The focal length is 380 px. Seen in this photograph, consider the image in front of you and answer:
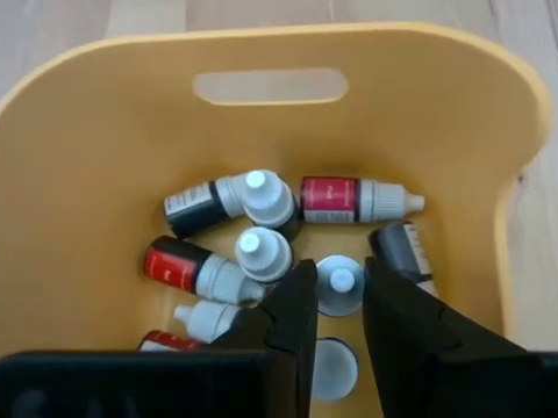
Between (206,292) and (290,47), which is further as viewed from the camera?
(206,292)

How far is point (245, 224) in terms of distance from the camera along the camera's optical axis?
165 mm

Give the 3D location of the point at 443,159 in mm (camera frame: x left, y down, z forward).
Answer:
(-56, -17, 124)

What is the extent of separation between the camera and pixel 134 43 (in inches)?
4.25

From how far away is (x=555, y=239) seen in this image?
0.144 m

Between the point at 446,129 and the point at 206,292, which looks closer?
the point at 446,129

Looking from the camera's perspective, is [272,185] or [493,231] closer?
[493,231]

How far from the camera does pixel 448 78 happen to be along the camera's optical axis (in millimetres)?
102

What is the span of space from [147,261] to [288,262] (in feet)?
0.195

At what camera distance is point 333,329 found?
0.145 meters

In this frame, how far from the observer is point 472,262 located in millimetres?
110

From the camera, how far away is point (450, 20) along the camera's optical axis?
0.184m

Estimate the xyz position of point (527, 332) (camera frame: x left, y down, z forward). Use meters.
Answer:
(-0.095, 0.048, 0.136)

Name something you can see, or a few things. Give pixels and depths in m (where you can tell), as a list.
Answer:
- food coloring (284, 230)
- yellow tray (72, 164): 0.128 m

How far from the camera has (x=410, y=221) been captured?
148mm

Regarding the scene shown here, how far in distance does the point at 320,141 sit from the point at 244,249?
0.051 metres

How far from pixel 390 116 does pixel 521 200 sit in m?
0.075

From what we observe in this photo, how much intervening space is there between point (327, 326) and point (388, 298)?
2.91 inches
